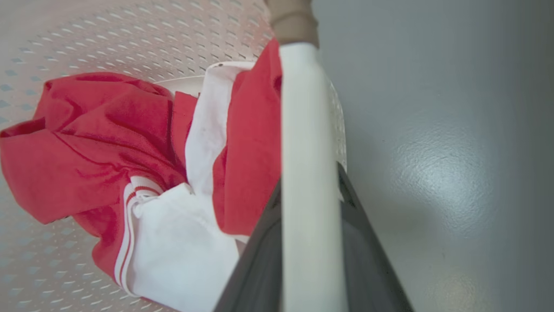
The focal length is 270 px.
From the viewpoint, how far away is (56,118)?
0.183 m

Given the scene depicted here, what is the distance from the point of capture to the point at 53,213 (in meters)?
0.181

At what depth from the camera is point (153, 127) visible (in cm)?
18.8

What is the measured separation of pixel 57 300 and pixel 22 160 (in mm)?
103

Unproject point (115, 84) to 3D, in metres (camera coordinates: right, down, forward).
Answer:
(-0.111, -0.049, 0.190)

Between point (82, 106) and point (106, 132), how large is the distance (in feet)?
0.111

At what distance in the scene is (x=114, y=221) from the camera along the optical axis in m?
0.188

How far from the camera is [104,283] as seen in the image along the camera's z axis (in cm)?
21.1

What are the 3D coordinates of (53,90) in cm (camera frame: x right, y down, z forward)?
(-15.0, -4.5, 18.8)

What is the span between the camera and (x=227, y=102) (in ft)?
0.564

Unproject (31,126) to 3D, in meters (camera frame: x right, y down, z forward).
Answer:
(-0.165, -0.020, 0.188)

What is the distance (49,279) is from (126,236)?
8.7 cm

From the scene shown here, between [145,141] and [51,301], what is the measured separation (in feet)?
0.447

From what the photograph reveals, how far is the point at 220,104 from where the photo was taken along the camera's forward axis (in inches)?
6.86

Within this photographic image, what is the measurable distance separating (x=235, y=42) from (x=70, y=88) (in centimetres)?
11.9

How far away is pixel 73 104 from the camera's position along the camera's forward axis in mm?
187

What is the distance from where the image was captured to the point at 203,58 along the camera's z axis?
19.1 cm

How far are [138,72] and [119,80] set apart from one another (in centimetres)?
1.6
